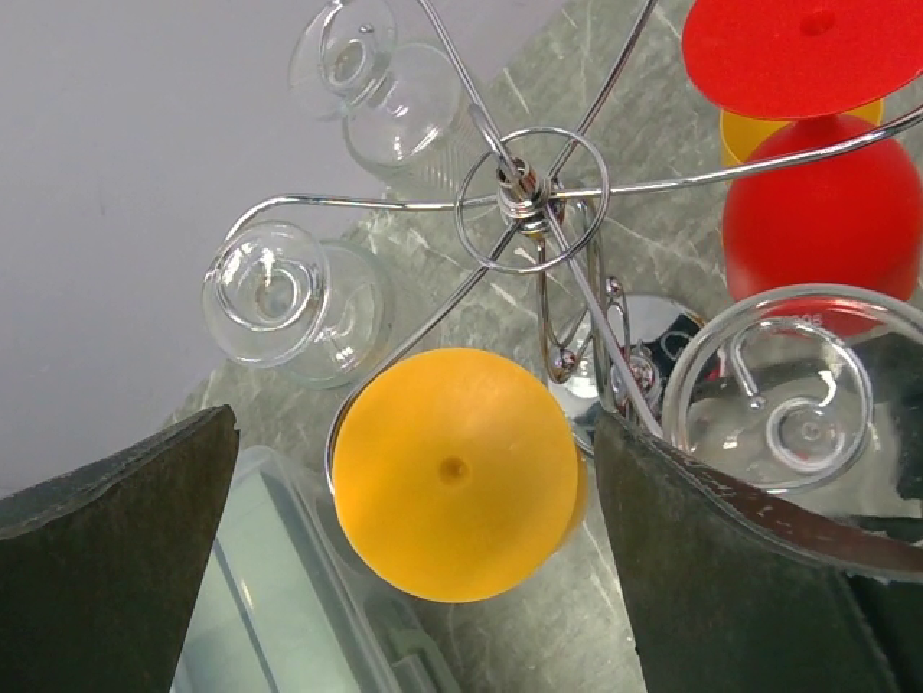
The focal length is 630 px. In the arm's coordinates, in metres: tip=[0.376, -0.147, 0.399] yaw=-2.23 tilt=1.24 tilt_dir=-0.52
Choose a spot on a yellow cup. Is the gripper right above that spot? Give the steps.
Yellow cup: pixel (742, 133)
Spot straight below the gripper: (475, 453)
Gap right in the image ≈ 0.111 m
Gap up in the image ≈ 0.211 m
Image right, in the arm's axes = (cos(yaw), sin(yaw)) = (cos(-2.23), sin(-2.23)) = (-0.612, -0.790)
Image up, in the arm's axes = (-sin(yaw), cos(yaw)) = (0.790, -0.612)
Move = gap right × image right + gap up × image up = 0.111 × (-0.612, -0.790) + 0.211 × (0.790, -0.612) = (0.099, -0.217) m
New position = tip + move = (0.376, -0.147) + (0.099, -0.217) = (0.475, -0.364) m
Length of the move = √(0.099² + (-0.217)²) = 0.239 m
Lined up (within 0.02 m)? 0.239 ≥ 0.02, so no
